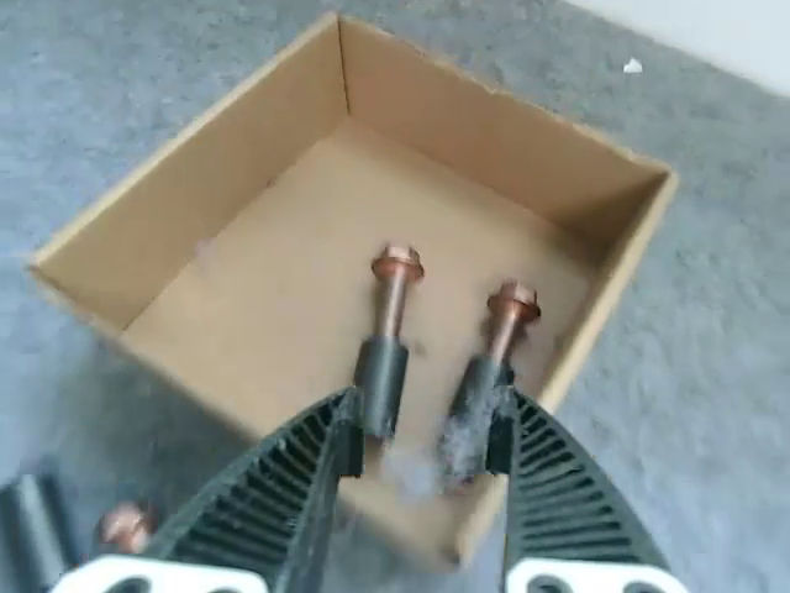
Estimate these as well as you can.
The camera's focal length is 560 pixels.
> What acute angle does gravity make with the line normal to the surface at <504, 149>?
87 degrees
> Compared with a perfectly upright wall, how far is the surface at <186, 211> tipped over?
1 degree
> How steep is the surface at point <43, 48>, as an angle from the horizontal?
0 degrees
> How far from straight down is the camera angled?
29 degrees
